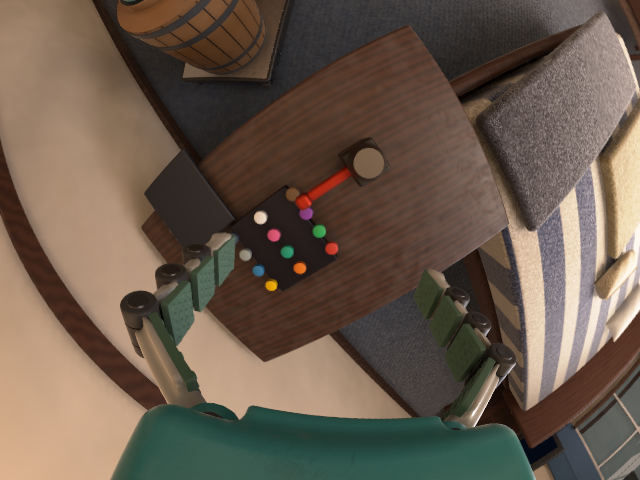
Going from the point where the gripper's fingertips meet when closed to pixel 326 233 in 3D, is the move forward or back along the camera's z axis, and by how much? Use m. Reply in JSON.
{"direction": "forward", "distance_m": 0.449}

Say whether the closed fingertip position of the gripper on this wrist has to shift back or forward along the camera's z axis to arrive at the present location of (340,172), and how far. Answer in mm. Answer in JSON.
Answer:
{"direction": "forward", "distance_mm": 308}

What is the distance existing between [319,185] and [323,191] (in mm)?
14

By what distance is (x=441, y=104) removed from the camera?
47.4 cm

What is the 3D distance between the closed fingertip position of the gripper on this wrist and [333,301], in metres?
0.542

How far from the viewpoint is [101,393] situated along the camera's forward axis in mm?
305

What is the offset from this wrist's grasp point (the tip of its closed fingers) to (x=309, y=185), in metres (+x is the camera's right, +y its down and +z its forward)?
(-0.029, -0.141, 0.408)

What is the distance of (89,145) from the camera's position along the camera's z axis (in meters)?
0.554

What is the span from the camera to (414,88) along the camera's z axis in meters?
0.465

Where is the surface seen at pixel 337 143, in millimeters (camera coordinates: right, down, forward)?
(38, -211, 520)

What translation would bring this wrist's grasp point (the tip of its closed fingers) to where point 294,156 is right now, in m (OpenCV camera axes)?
(-0.062, -0.203, 0.384)

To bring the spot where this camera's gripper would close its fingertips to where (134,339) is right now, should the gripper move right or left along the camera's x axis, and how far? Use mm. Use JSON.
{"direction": "left", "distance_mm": 73}

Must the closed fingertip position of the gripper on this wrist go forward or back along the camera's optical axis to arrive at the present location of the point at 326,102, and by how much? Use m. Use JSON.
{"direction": "forward", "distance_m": 0.339}

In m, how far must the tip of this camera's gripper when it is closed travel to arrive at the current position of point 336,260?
0.477

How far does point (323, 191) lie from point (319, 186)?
12mm

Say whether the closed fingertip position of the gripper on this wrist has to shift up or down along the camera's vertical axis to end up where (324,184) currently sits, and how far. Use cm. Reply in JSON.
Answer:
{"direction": "up", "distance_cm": 12.2}

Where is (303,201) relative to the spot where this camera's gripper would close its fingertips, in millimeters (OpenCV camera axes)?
(-37, -90, 320)

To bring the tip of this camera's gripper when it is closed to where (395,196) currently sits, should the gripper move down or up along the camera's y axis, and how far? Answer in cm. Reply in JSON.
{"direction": "up", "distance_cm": 11.9}

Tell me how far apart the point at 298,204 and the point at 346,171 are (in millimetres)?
110

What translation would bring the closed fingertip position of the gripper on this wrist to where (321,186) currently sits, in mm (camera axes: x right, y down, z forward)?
(-3, -119, 318)
